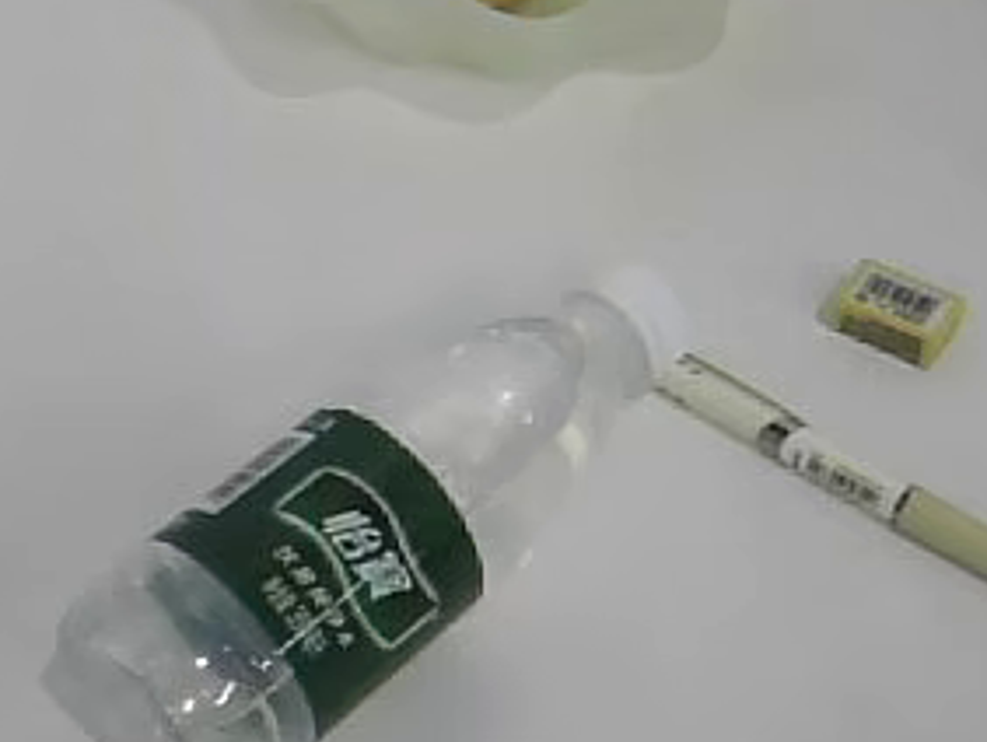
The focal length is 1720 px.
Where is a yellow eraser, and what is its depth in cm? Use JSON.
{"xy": [890, 309], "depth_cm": 47.7}
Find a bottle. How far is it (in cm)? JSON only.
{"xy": [292, 589], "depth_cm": 36.2}
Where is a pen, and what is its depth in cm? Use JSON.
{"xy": [736, 407], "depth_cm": 46.0}
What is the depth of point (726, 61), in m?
0.568
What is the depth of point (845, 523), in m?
0.443
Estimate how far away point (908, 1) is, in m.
0.589
